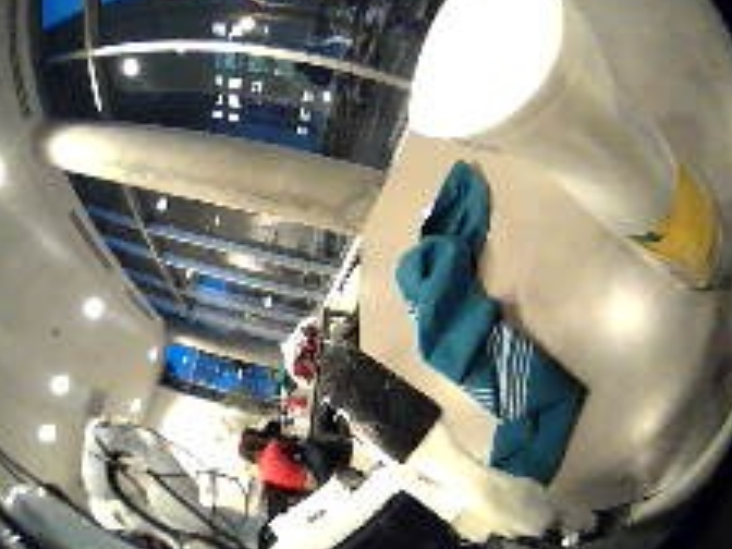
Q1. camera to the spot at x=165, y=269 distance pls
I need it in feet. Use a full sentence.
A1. In camera coordinates, the spot at x=165, y=269 has a depth of 11.9 feet.

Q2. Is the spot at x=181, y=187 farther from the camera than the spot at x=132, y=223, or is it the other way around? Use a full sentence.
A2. In this photo, of the spot at x=181, y=187 and the spot at x=132, y=223, the more distant one is the spot at x=132, y=223.

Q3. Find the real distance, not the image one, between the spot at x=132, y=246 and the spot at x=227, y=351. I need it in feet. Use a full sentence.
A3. The 3D distance between the spot at x=132, y=246 and the spot at x=227, y=351 comes to 11.1 feet.

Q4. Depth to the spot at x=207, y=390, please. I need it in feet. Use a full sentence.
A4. The depth at the spot at x=207, y=390 is 17.3 feet.

